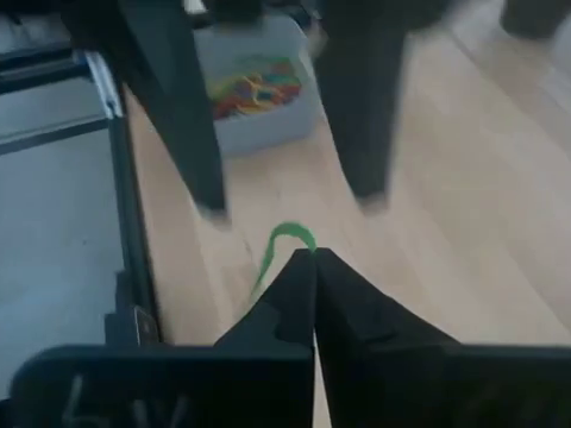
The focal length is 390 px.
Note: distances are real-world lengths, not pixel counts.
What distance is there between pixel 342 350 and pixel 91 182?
0.460m

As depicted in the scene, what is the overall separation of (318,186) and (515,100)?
0.299 m

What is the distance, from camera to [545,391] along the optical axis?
37mm

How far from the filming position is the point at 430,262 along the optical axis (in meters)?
0.381

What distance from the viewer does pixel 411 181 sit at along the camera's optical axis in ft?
1.440

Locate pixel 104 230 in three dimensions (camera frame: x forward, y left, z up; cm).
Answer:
(41.3, 19.6, -1.7)

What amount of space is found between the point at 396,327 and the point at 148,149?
0.455 m

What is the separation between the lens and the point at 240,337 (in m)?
0.062

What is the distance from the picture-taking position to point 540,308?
1.164 ft

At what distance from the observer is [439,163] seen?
1.490ft

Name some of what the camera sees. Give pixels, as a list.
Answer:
- green rubber band (280, 252)

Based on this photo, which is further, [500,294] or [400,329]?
[500,294]

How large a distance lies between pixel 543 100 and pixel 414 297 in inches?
13.68

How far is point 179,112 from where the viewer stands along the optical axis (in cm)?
10.2

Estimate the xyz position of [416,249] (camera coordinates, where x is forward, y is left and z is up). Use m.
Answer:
(0.390, -0.129, -0.035)

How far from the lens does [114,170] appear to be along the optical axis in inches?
17.71

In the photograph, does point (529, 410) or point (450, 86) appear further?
point (450, 86)

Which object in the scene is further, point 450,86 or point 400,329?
point 450,86
